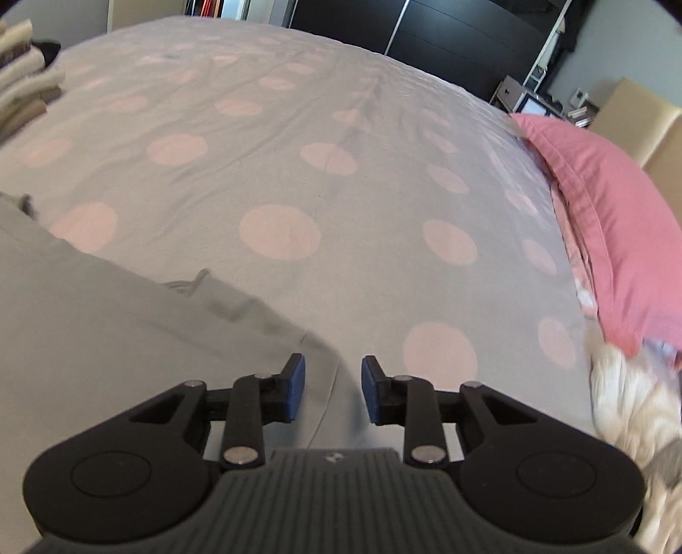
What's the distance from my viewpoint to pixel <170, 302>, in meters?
0.199 meters.
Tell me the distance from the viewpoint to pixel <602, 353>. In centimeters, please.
29.0 centimeters.
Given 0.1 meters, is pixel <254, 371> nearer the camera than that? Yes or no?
No.
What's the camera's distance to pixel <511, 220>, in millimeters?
415 millimeters.
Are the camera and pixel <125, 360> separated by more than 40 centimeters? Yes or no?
No.
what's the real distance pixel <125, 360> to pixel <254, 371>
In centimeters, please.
8.6 centimeters.
